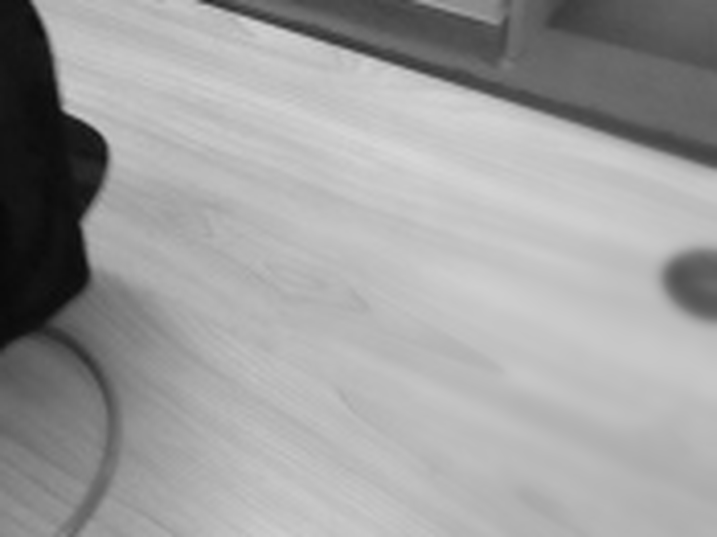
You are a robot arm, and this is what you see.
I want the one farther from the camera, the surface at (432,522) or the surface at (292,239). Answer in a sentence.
Depth comparison of the surface at (432,522) and the surface at (292,239): the farther is the surface at (292,239).
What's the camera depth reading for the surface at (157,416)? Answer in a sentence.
From the lens, the surface at (157,416) is about 40.1 centimetres away.
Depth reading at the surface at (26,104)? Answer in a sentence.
From the look of it, the surface at (26,104) is 25.3 centimetres from the camera.
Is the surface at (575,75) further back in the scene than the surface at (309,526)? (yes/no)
Yes.
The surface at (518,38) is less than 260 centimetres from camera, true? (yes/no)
Yes.
